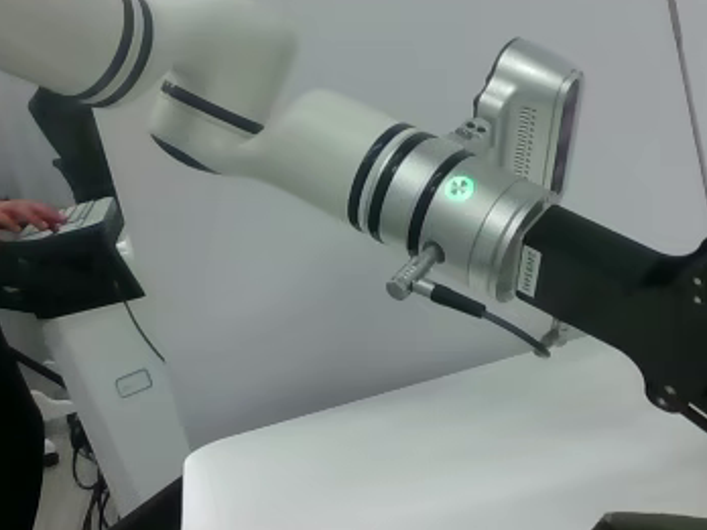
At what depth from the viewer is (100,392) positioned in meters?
1.847

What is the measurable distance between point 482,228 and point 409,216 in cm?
3.8

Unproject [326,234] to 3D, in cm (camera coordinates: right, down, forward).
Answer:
(-1.9, -2.1, 85.0)

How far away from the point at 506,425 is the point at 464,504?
10.7 cm

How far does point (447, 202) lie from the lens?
1.922 feet

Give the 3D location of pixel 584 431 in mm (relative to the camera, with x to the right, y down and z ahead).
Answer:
(128, 92, 686)

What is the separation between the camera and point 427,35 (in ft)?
2.716

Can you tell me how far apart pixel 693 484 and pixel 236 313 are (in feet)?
1.217

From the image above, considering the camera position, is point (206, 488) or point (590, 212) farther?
point (590, 212)

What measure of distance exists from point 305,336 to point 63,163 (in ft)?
12.451

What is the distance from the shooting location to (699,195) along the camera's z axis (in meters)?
0.868

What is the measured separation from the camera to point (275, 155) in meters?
0.628

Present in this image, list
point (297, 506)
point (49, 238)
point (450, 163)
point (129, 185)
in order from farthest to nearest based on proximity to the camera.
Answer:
1. point (49, 238)
2. point (129, 185)
3. point (297, 506)
4. point (450, 163)

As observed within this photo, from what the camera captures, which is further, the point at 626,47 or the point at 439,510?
the point at 626,47

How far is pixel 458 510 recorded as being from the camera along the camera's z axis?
2.063 ft

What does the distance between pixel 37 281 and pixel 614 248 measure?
4.517 ft

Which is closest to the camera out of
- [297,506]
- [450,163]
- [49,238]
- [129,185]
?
[450,163]

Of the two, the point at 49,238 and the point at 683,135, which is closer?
the point at 683,135

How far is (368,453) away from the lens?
74.5 cm

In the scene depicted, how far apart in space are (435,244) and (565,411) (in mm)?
184

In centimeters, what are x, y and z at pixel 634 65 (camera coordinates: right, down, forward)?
(19.3, -13.7, 84.7)

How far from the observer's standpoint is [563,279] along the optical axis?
1.878 feet

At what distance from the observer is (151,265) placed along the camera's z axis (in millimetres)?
852
